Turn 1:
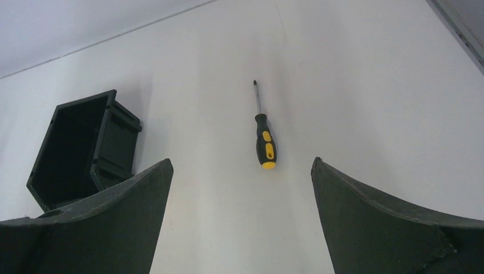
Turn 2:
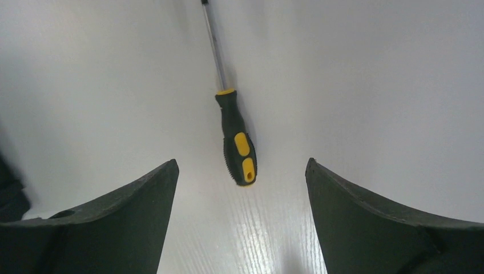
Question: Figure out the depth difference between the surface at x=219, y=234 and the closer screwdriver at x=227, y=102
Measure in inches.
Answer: 2.9

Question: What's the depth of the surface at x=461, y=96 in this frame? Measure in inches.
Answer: 7.5

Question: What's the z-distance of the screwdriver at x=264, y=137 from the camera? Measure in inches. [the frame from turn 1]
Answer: 12.6

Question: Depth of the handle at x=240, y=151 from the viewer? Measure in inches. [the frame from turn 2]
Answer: 7.8

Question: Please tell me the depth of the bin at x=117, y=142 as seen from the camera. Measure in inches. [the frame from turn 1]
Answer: 14.2

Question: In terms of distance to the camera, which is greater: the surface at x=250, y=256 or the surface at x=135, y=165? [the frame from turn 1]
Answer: surface at x=135, y=165

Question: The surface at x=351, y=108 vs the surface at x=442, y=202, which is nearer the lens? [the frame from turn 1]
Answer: surface at x=442, y=202

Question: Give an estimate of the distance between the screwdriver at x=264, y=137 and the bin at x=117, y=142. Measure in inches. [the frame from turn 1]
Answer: 8.5

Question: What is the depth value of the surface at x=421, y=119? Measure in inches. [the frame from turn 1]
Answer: 11.4

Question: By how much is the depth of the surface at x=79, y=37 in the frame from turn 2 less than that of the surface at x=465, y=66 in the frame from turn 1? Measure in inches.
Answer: 4.8

